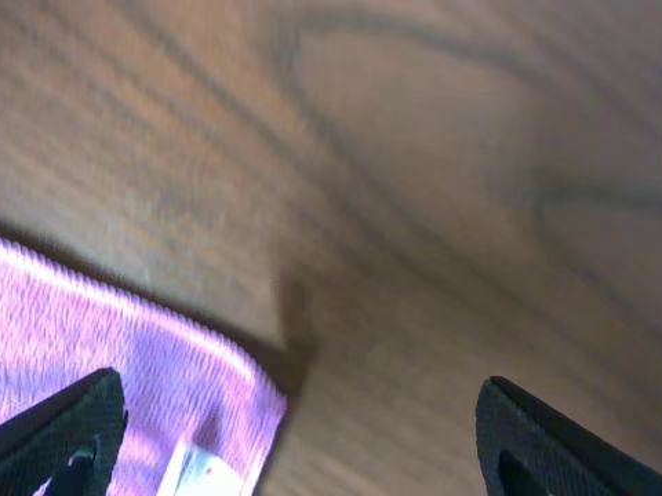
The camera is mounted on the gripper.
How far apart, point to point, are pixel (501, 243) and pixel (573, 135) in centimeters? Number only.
5.0

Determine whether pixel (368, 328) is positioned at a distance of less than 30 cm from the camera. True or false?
True.

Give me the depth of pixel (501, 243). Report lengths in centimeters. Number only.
16.8

